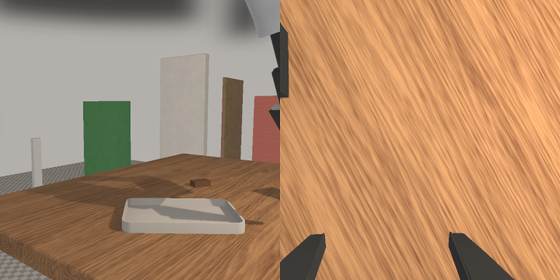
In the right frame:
### Could you estimate how far the surface at (385,193) is from the camera in mm? Tell me briefly.
Close to 192 mm.

### Check whether the distance from the camera to the surface at (488,31) exceeds 100 mm.
yes

### Looking at this photo, what's the depth of the surface at (321,164) in mm? Tell me briefly.
183 mm, roughly.

